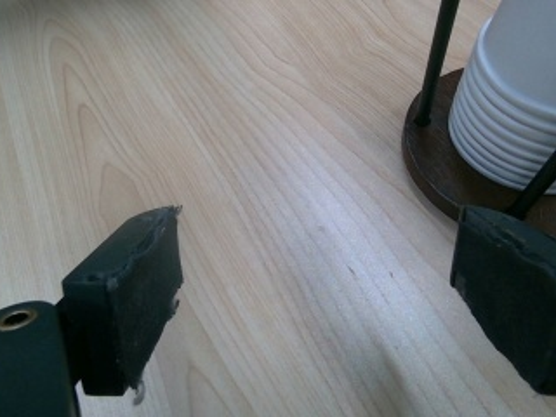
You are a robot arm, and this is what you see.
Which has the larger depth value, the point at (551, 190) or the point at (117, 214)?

The point at (117, 214).

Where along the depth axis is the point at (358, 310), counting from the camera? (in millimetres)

About 162 millimetres.

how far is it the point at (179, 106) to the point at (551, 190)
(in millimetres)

About 204 millimetres.

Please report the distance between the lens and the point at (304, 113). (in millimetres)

About 223 millimetres.

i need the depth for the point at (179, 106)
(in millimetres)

About 238 millimetres.

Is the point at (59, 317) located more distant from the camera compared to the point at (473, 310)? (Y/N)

N.

